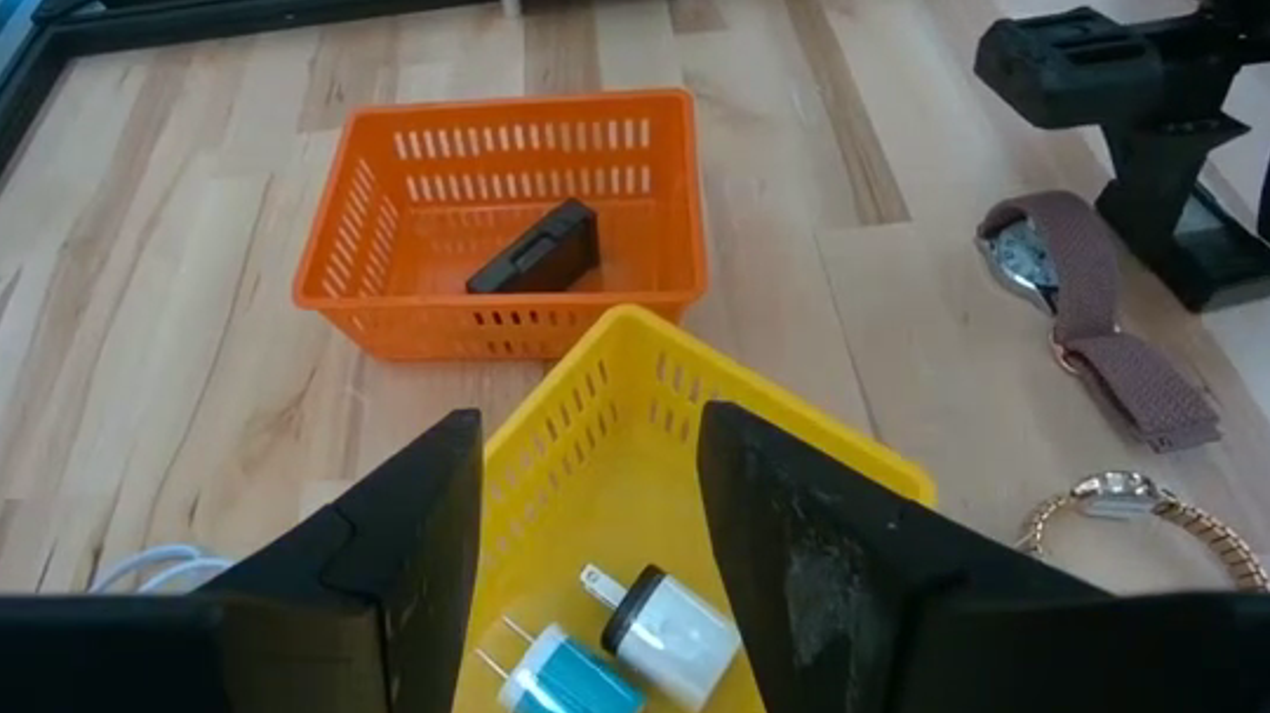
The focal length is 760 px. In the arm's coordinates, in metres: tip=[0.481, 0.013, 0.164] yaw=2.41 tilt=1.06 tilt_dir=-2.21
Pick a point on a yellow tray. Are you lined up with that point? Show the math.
Yellow tray: at (643, 408)
Where the gripper would land, going straight down: (647, 691)
Offset right in the picture: about 0.007 m
Offset up in the picture: about 0.099 m
Picture right, in the arm's axes = (cos(yaw), sin(yaw)) = (cos(2.41), sin(2.41)) = (-0.744, 0.668)
Picture up, in the arm's axes = (-sin(yaw), cos(yaw)) = (-0.668, -0.744)
Move = offset right * picture right + offset up * picture up = 0.007 * (-0.744, 0.668) + 0.099 * (-0.668, -0.744) = (-0.071, -0.069) m
Target = tip + move = (0.481, 0.013) + (-0.071, -0.069) = (0.410, -0.056) m
Distance to move = sqrt((-0.071)^2 + (-0.069)^2) = 0.099 m
Lined up (within 0.02 m)? 0.099 >= 0.02, so no
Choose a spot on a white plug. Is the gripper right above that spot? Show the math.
White plug: at (662, 629)
Where the gripper would land, going straight down: (647, 691)
Offset right in the picture: about 0.006 m
Offset up in the picture: about 0.016 m
Picture right, in the arm's axes = (cos(yaw), sin(yaw)) = (cos(2.41), sin(2.41)) = (-0.744, 0.668)
Picture up, in the arm's axes = (-sin(yaw), cos(yaw)) = (-0.668, -0.744)
Move = offset right * picture right + offset up * picture up = 0.006 * (-0.744, 0.668) + 0.016 * (-0.668, -0.744) = (-0.015, -0.008) m
Target = tip + move = (0.481, 0.013) + (-0.015, -0.008) = (0.466, 0.005) m
Distance to move = sqrt((-0.015)^2 + (-0.008)^2) = 0.017 m
Lined up (within 0.02 m)? 0.017 < 0.02, so yes
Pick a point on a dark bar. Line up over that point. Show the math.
Dark bar: at (537, 250)
Where the gripper would land, going straight down: (647, 691)
Offset right in the picture: about -0.030 m
Offset up in the picture: about 0.169 m
Picture right, in the arm's axes = (cos(yaw), sin(yaw)) = (cos(2.41), sin(2.41)) = (-0.744, 0.668)
Picture up, in the arm's axes = (-sin(yaw), cos(yaw)) = (-0.668, -0.744)
Move = offset right * picture right + offset up * picture up = -0.030 * (-0.744, 0.668) + 0.169 * (-0.668, -0.744) = (-0.091, -0.146) m
Target = tip + move = (0.481, 0.013) + (-0.091, -0.146) = (0.390, -0.133) m
Distance to move = sqrt((-0.091)^2 + (-0.146)^2) = 0.172 m
Lined up to begin with (within 0.02 m)? 0.172 >= 0.02, so no
